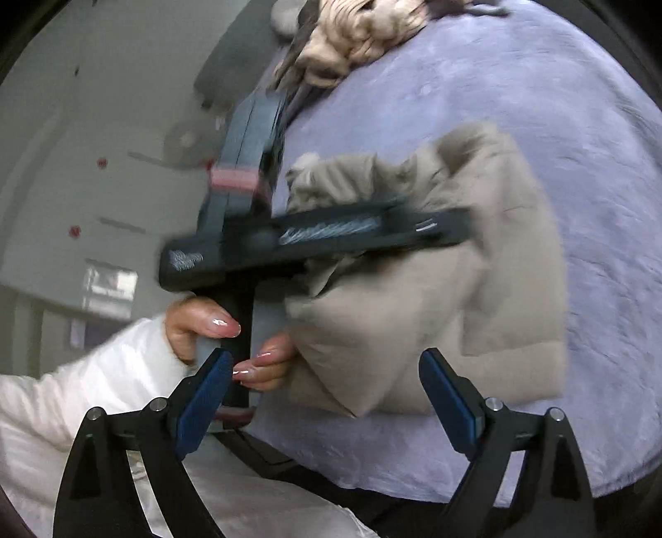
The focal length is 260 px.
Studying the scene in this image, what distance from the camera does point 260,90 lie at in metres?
1.126

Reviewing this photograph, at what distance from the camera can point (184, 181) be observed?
1918 mm

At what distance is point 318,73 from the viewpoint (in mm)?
520

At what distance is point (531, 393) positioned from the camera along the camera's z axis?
129 mm

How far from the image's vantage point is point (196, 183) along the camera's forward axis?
1.999 metres

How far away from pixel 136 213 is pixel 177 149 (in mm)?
674

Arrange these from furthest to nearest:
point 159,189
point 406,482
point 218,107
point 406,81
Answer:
point 159,189 → point 218,107 → point 406,81 → point 406,482

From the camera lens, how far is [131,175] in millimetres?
1566

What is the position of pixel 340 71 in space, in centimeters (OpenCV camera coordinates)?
(4.1, -55.6, 50.4)

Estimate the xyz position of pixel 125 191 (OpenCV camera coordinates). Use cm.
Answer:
(-166.5, -75.2, 154.7)

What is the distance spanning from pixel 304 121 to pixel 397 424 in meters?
0.744

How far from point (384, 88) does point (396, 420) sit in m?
0.554

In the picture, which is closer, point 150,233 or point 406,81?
point 406,81

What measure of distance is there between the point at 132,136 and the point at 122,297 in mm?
1412

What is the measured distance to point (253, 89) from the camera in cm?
131.3

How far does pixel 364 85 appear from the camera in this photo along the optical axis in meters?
0.450

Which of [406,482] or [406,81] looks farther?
[406,81]

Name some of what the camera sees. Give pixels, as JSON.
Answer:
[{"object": "beige puffer jacket", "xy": [435, 298]}, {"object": "white sleeve", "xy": [95, 392]}, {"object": "lilac fleece blanket", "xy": [579, 145]}, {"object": "cream knitted garment", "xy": [360, 25]}]
